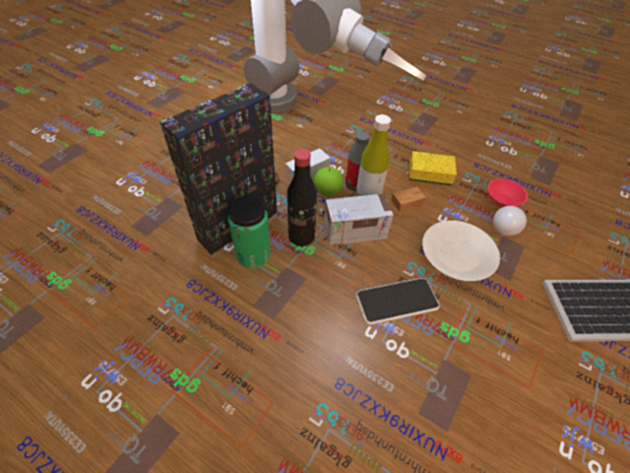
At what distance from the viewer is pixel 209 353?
0.703m

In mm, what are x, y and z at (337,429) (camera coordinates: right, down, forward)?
(35, 308, 630)

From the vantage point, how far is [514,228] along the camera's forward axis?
856 millimetres

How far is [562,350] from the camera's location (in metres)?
0.728

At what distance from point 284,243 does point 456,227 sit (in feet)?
1.273

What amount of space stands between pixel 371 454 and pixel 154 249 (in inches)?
22.85

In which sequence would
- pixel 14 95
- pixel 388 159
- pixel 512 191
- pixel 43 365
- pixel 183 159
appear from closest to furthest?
1. pixel 183 159
2. pixel 43 365
3. pixel 388 159
4. pixel 512 191
5. pixel 14 95

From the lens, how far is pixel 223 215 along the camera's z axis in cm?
78.9

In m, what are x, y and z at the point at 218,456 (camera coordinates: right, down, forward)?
(-0.148, 0.335, 0.600)

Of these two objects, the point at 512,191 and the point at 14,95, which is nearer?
the point at 512,191

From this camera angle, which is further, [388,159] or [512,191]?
[512,191]

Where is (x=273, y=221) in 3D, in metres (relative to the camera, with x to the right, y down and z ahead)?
(-0.096, -0.035, 0.905)

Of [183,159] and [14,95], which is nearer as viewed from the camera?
[183,159]

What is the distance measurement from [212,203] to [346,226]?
27.4cm

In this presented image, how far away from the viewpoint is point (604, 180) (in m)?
1.031

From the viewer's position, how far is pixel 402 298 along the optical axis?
2.552 ft

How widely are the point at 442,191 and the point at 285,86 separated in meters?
0.553

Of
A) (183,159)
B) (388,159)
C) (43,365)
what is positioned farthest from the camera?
(388,159)

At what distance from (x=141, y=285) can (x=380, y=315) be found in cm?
47.6

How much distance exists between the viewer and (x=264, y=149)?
75.8 centimetres

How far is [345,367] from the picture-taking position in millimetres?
695

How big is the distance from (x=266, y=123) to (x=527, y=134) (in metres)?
0.833

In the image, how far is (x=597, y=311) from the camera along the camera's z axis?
2.501ft
